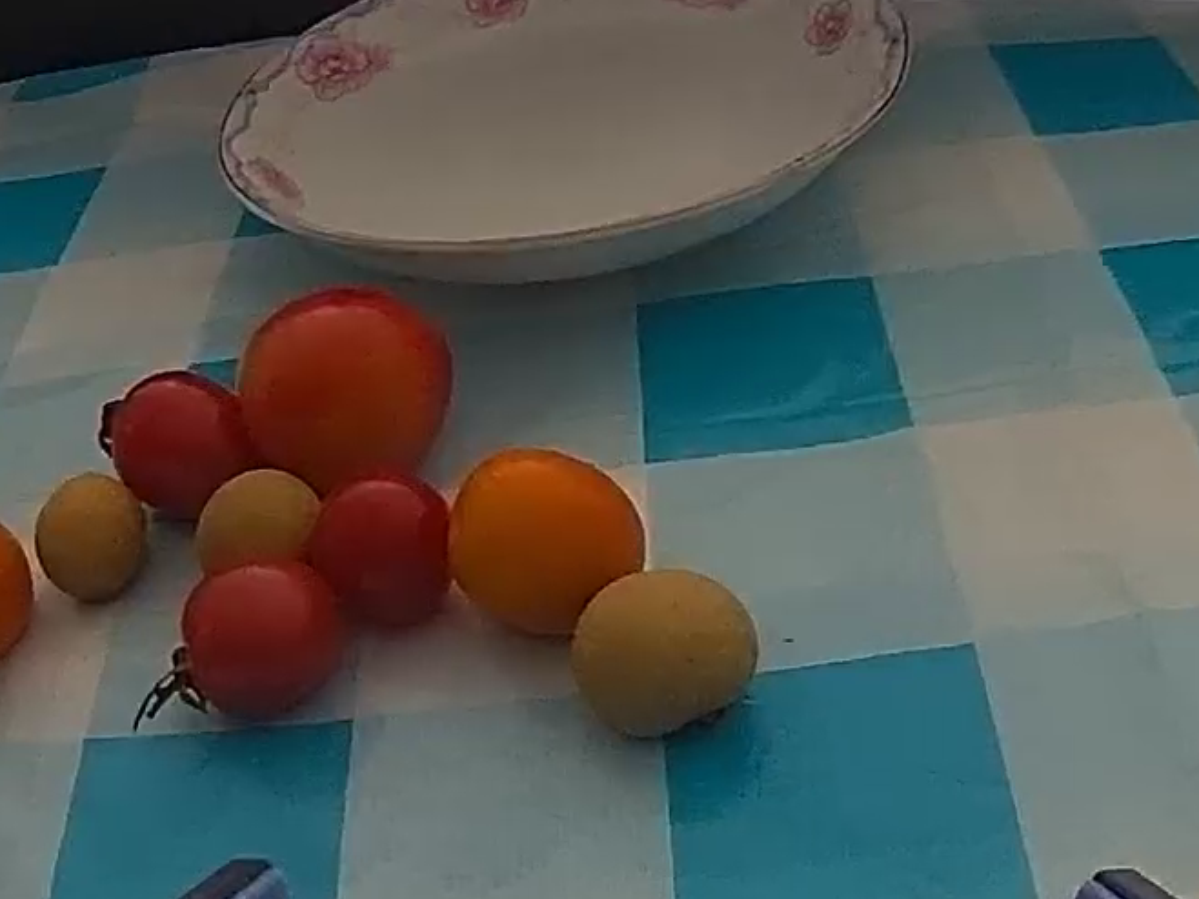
### How wide does the little yellow-green fruit at <661, 648> measure (mm)? Roughly is fine. Number only.
31

### closest to cam between the longer red tomato at <348, 377> and the little yellow-green fruit at <661, 648>?
little yellow-green fruit

### Now find how far the longer red tomato at <348, 377> is from the little yellow-green fruit at <661, 648>. Answer in mm. Roughly is fine. Number only.
92

